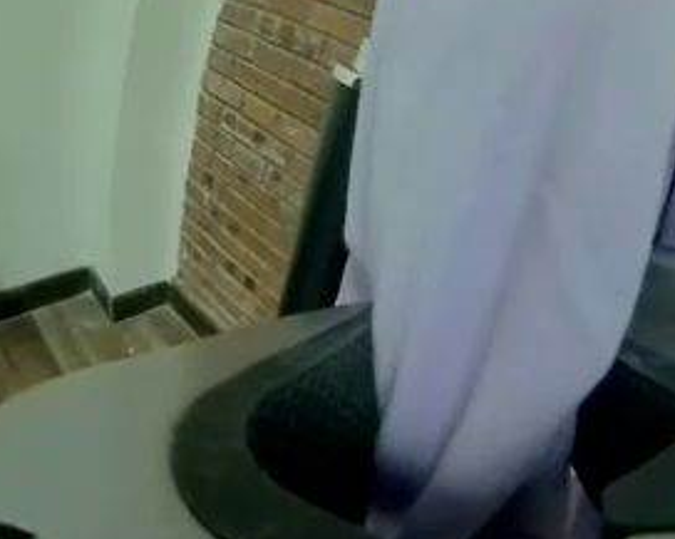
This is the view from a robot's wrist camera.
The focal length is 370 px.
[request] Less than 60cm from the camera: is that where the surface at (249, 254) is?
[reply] no
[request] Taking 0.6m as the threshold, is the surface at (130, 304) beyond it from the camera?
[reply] yes
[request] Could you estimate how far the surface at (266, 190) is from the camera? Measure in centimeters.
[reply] Roughly 83.6cm.
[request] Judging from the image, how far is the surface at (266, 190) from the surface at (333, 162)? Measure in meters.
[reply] ~0.675m
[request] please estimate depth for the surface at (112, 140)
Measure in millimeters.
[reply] Depth: 832mm.
